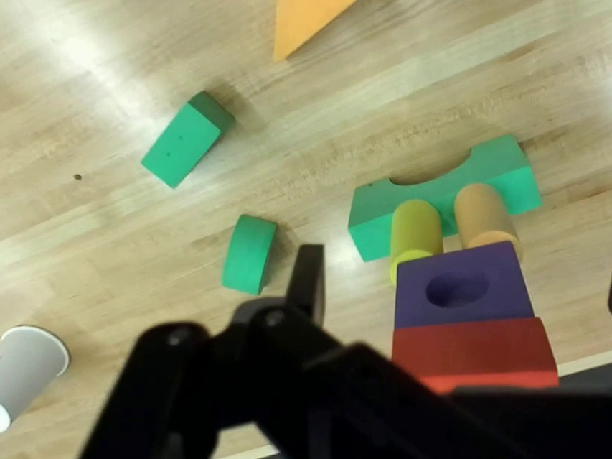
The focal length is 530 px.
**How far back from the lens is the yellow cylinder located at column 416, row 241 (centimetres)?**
35.9 centimetres.

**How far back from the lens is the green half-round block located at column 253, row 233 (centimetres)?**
50.5 centimetres.

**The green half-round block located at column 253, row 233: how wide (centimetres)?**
3.8 centimetres.

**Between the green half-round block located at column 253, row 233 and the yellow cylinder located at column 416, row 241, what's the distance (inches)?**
8.1 inches.

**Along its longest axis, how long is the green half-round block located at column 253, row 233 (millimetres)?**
71 millimetres.

